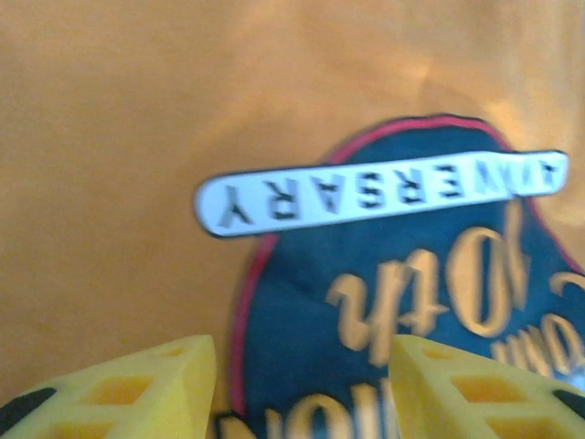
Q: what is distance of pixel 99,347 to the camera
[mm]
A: The depth is 99mm.
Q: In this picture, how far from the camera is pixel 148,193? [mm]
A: Pixel 148,193 sits about 104mm away.
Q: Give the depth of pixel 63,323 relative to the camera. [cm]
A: 9.8cm or so.
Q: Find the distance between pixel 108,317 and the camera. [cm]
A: 10.1cm, roughly.
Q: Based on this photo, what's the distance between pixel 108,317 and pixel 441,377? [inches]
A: Approximately 3.4in.
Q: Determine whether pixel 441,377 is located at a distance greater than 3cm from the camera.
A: Yes
